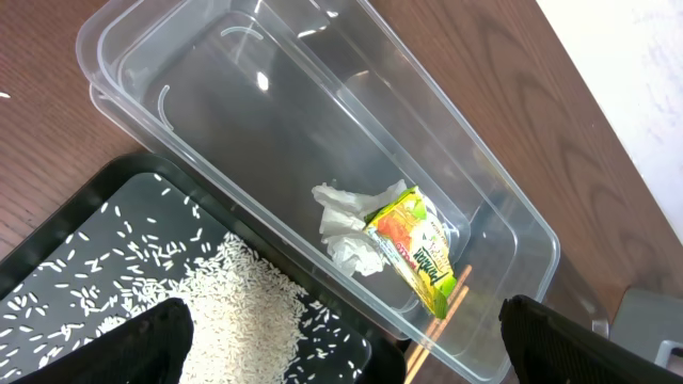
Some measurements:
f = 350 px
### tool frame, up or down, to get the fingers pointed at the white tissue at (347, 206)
Down

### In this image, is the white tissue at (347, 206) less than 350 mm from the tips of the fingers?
Yep

